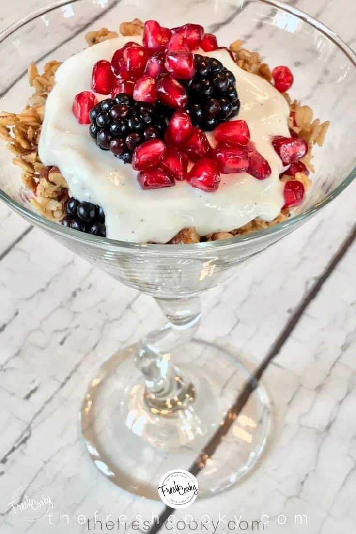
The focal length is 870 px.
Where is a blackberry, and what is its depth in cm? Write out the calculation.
Position in the image: (126, 124)
Edges: (89, 130), (171, 115)
Span in pixels = sqrt((171 - 89)**2 + (130 - 115)**2) = 83 px
Real span ~ 2.4 cm
Depth = focal length * real span / span in pixels = 870 * 2.4 / 83 = 25.2 cm
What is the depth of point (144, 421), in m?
0.34
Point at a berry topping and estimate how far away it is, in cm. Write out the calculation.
Position in the image: (212, 93)
Edges: (210, 57), (213, 129)
Span in pixels = sqrt((213 - 210)**2 + (129 - 57)**2) = 72 px
Real span ~ 2.1 cm
Depth = focal length * real span / span in pixels = 870 * 2.1 / 72 = 25.4 cm
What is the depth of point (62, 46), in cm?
31.2
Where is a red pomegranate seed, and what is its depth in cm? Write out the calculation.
Position in the image: (155, 179)
Edges: (137, 178), (174, 179)
Span in pixels = sqrt((174 - 137)**2 + (179 - 178)**2) = 37 px
Real span ~ 1.0 cm
Depth = focal length * real span / span in pixels = 870 * 1.0 / 37 = 23.5 cm
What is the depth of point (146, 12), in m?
0.33
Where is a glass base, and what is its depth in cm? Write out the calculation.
Position in the image: (178, 431)
Edges: (83, 428), (270, 416)
Span in pixels = sqrt((270 - 83)**2 + (428 - 416)**2) = 187 px
Real span ~ 7.2 cm
Depth = focal length * real span / span in pixels = 870 * 7.2 / 187 = 33.5 cm
